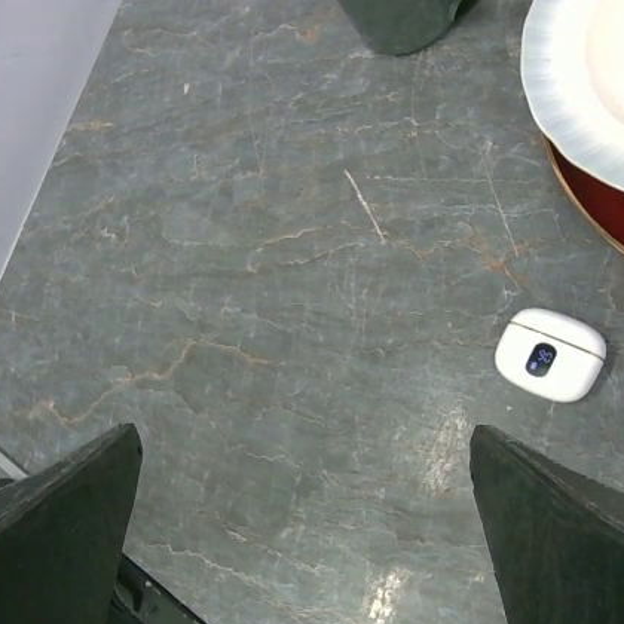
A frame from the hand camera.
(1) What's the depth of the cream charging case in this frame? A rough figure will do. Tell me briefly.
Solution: 31 cm, roughly.
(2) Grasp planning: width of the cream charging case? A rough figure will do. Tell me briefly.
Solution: Just about 5 cm.
